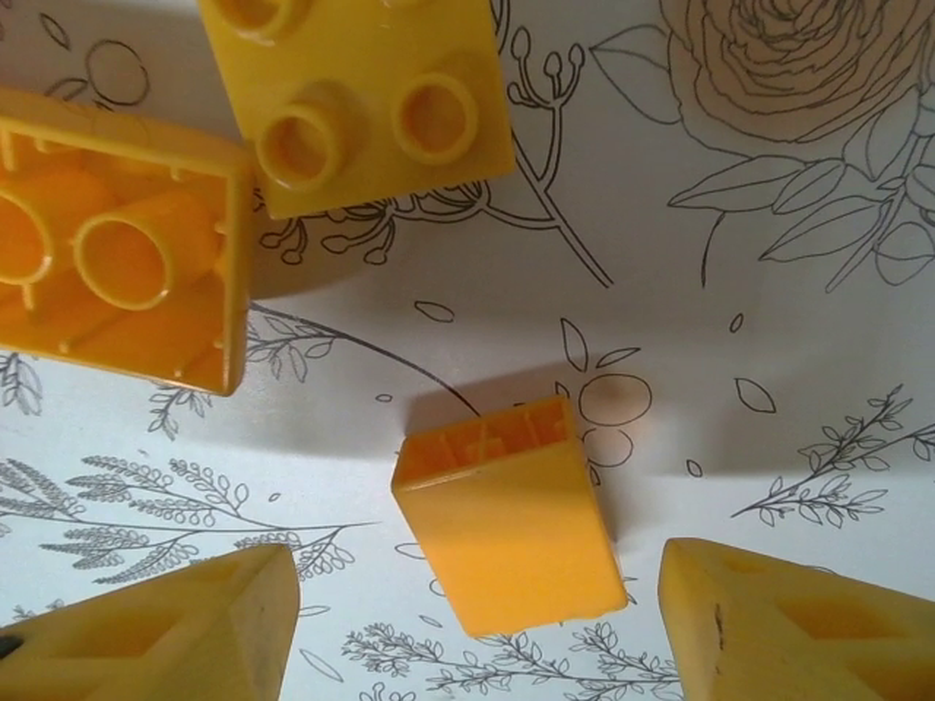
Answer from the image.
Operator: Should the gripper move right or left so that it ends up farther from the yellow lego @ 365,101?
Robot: Right.
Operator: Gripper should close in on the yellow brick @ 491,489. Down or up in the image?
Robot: Up.
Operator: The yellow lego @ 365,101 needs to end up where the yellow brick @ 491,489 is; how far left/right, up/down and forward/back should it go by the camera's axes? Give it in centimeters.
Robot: Right 1.5 centimetres / down 5.1 centimetres / forward 2.9 centimetres.
